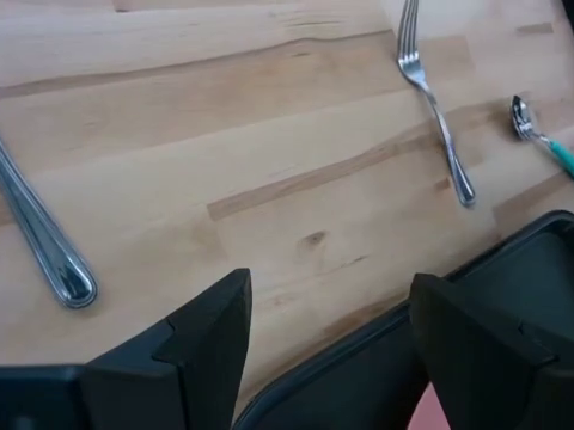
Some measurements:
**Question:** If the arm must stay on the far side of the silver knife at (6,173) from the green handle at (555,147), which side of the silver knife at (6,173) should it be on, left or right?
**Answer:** Left

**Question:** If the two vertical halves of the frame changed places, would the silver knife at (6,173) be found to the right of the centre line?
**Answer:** Yes

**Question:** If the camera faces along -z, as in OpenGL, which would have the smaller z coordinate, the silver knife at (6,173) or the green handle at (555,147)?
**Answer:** The green handle

